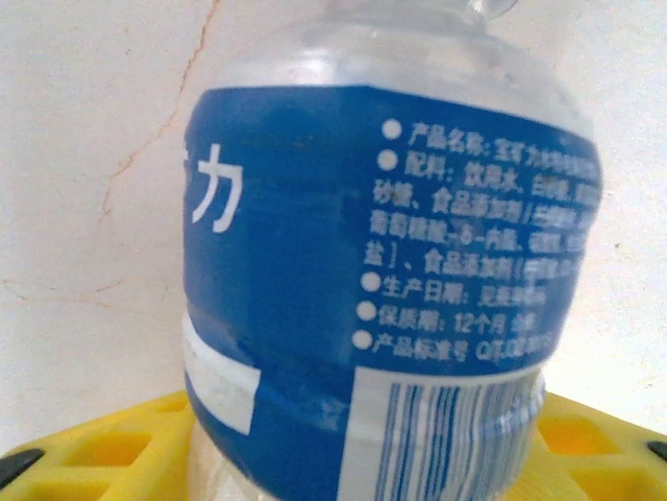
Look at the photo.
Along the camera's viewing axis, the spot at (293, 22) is 95 millimeters out.
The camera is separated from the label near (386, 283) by 51 millimeters.
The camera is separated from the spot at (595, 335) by 109 millimeters.
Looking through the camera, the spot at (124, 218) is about 105 millimeters away.
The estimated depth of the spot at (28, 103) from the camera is 99 millimeters.
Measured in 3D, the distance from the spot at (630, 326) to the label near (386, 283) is 93 millimeters.
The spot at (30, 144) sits 101 millimeters from the camera.
